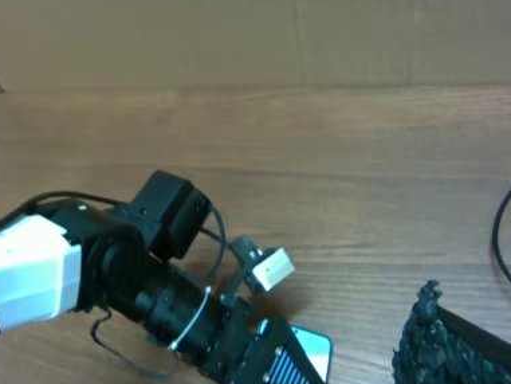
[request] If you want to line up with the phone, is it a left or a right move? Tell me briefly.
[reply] For alignment with the phone, the direction of travel is right.
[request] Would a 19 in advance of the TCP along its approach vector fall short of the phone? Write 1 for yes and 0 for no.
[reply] 0
